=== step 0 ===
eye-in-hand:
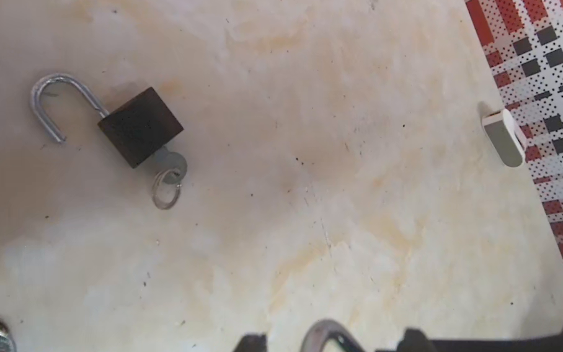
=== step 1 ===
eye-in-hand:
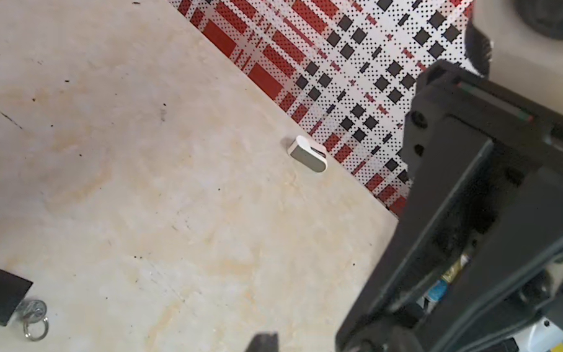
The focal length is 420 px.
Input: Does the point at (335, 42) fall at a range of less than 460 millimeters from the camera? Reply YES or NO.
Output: NO
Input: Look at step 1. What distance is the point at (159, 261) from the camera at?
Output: 451 millimeters
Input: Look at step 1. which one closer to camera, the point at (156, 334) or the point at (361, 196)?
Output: the point at (156, 334)
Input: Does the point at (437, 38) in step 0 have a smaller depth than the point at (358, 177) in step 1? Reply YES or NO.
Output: YES
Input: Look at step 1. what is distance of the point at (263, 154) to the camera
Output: 623 millimeters
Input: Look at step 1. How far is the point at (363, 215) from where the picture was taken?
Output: 668 millimeters
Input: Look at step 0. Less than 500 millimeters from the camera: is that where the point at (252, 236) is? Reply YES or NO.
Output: YES
